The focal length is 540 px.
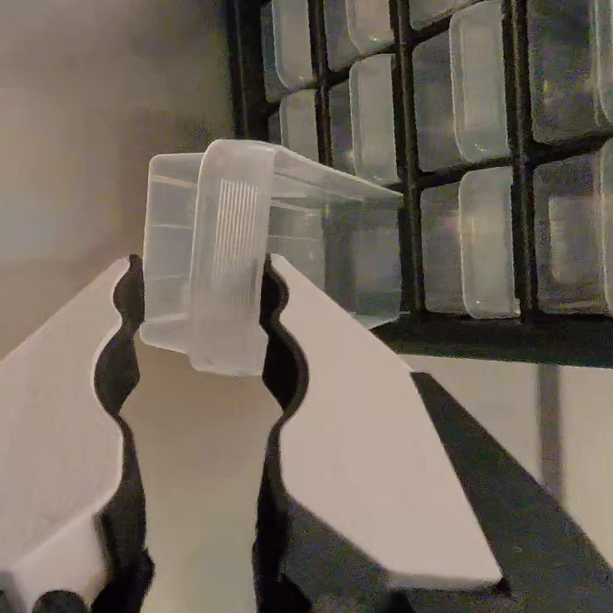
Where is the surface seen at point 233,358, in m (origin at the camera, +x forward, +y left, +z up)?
(0.132, 0.020, -0.013)

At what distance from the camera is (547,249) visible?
0.211 m

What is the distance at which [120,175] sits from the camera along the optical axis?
0.874 feet

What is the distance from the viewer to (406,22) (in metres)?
0.243

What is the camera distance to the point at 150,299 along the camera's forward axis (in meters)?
0.129

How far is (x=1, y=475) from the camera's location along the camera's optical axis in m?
0.067

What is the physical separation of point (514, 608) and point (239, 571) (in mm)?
288

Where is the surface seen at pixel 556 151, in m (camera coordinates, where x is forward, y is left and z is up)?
(0.207, -0.081, 0.053)

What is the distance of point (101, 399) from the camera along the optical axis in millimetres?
84

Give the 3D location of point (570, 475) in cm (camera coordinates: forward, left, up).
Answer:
(60.8, -25.2, -17.2)

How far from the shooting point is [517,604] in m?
0.065

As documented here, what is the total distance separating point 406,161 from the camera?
246mm

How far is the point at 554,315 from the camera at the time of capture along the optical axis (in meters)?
0.210
